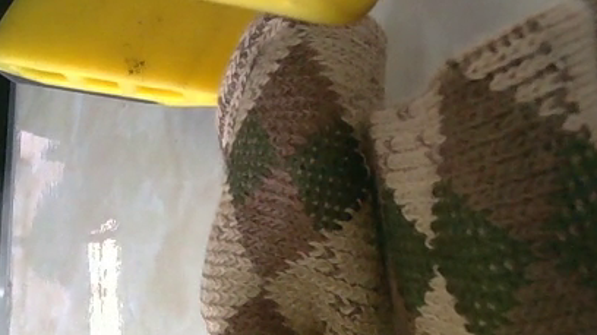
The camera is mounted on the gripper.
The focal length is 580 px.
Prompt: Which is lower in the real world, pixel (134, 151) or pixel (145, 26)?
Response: pixel (134, 151)

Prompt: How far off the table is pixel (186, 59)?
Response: 3.7 cm

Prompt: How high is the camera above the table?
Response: 9.4 cm

